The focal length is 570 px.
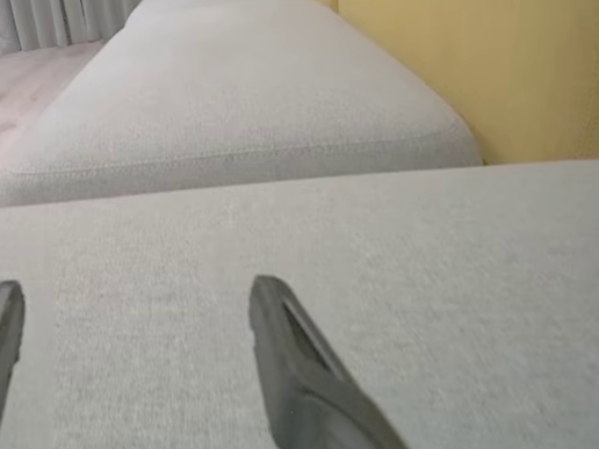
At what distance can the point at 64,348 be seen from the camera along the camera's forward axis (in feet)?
0.830

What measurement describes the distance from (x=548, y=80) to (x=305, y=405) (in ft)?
2.048

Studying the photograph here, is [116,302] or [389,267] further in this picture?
[389,267]

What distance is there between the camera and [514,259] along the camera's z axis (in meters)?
0.333

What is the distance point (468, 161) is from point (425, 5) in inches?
14.10

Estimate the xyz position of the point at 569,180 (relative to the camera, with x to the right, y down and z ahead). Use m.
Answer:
(0.170, -0.028, 0.438)

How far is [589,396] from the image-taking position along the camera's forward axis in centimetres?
24.6

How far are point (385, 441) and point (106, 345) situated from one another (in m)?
0.207

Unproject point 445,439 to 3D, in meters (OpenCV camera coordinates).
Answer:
(0.050, 0.077, 0.222)

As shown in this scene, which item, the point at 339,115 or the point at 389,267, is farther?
the point at 339,115

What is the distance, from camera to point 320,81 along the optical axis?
759 millimetres

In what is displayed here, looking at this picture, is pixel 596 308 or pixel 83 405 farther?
pixel 596 308

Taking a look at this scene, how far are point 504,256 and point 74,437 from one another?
0.236 metres

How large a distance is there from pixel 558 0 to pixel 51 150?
1.737 feet

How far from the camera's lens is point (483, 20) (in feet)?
2.463

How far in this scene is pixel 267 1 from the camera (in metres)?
1.515

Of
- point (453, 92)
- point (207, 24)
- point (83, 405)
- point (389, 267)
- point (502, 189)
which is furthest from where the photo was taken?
point (207, 24)

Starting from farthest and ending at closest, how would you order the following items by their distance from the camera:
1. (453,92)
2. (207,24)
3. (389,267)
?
(207,24) → (453,92) → (389,267)

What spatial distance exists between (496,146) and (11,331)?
69.8 centimetres

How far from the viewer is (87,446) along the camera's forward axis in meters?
0.205

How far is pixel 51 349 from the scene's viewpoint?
0.824 feet

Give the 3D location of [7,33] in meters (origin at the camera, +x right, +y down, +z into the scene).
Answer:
(-1.841, -1.260, 3.397)

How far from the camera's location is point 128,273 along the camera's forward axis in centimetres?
31.3
